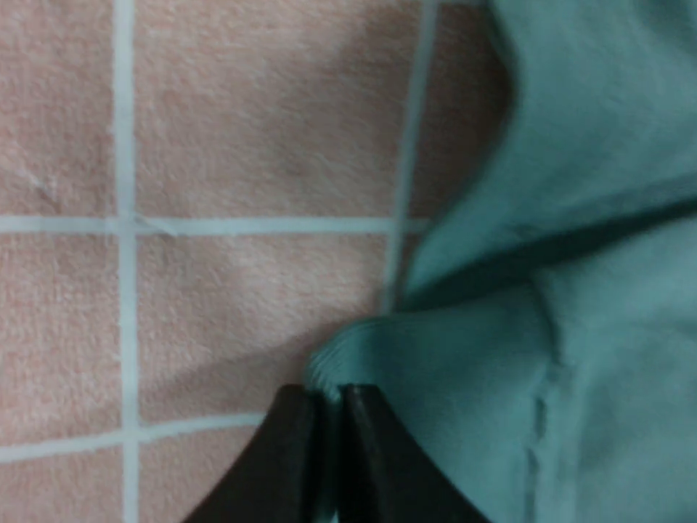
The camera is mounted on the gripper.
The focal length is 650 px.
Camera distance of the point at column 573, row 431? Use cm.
About 14.8 cm.

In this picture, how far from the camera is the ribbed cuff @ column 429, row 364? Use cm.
13.0 cm, roughly.

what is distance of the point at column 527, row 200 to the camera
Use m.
I'd estimate 0.127 m.

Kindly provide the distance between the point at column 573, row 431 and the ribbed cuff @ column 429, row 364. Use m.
Around 0.042 m, point to point.

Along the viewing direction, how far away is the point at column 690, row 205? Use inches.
5.6 in.

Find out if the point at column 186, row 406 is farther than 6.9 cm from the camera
yes

